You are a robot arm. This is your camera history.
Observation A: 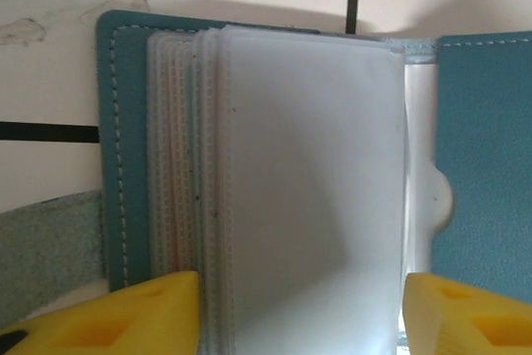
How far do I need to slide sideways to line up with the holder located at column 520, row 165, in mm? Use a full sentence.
The off-center distance of the holder located at column 520, row 165 from the gripper centerline is 62 millimeters right.
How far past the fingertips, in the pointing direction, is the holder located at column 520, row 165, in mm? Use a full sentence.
The axial distance from the jaws to the holder located at column 520, row 165 is 28 millimeters.
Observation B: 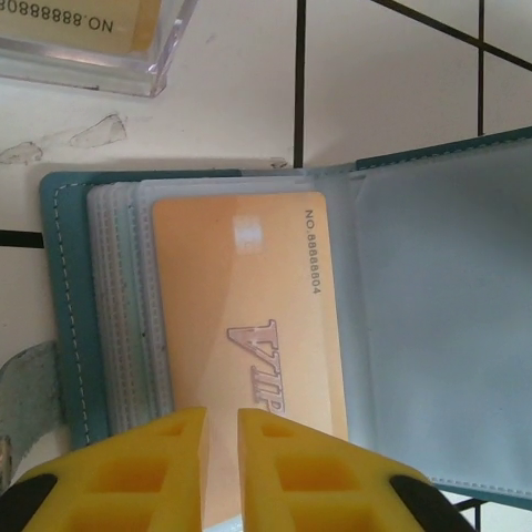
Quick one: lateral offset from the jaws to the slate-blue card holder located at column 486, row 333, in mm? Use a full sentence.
With respect to the gripper tips, the lateral displacement of the slate-blue card holder located at column 486, row 333 is 72 millimeters right.
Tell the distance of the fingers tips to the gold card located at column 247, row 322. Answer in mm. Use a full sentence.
The distance from the fingertips to the gold card located at column 247, row 322 is 35 millimeters.
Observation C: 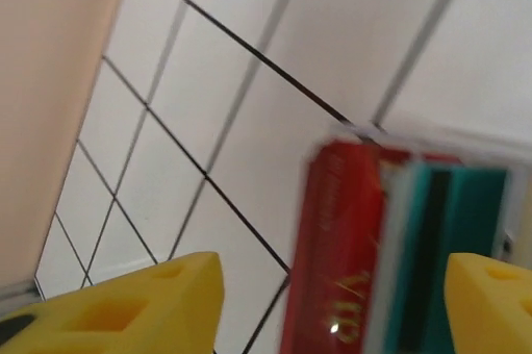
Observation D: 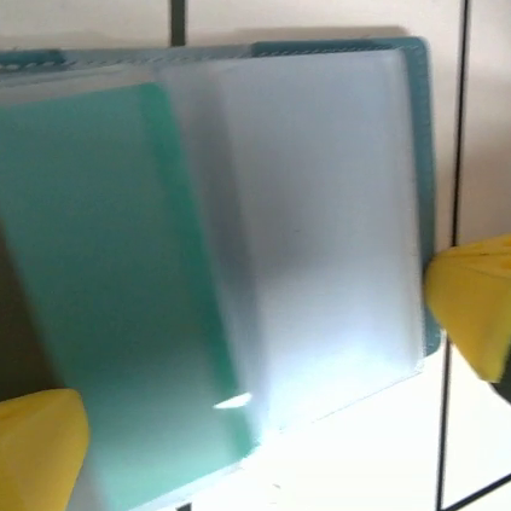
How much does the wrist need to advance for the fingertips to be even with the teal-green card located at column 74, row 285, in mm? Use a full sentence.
For the fingertips to be even with the teal-green card located at column 74, row 285, the arm must advance 12 millimeters.
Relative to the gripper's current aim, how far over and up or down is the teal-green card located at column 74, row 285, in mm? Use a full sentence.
The gripper is lined up with the teal-green card located at column 74, row 285 once it moves 49 millimeters left and 22 millimeters up.
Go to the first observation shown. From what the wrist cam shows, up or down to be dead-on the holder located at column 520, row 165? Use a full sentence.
For the jaws to point directly at the holder located at column 520, row 165, the camera frame direction is up.
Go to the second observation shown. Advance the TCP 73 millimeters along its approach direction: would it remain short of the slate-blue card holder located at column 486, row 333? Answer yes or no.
No
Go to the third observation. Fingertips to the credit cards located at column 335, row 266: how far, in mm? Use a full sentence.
The credit cards located at column 335, row 266 are located 59 millimeters from the end effector's fingertips.
